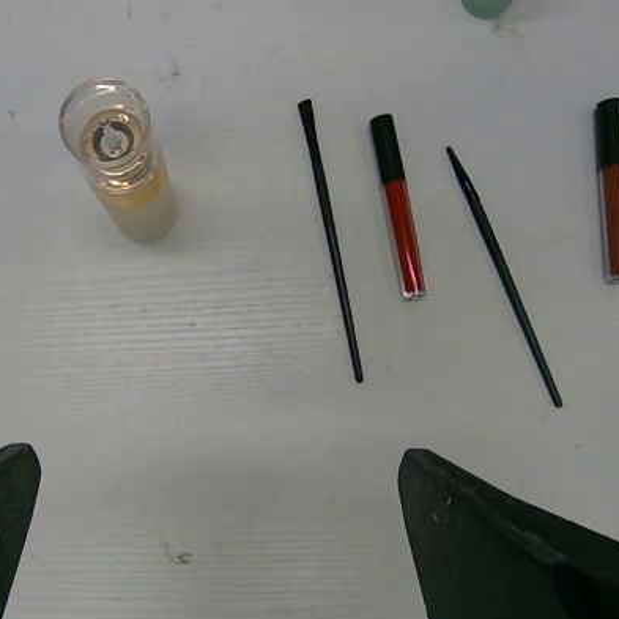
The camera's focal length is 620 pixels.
In the camera image, with column numbers increasing rightward, does the beige bottle at x=106, y=125 have a larger or smaller column number than the gripper?
smaller
If this photo were flipped left to right, which half would the beige bottle at x=106, y=125 appear in, right or left?
right
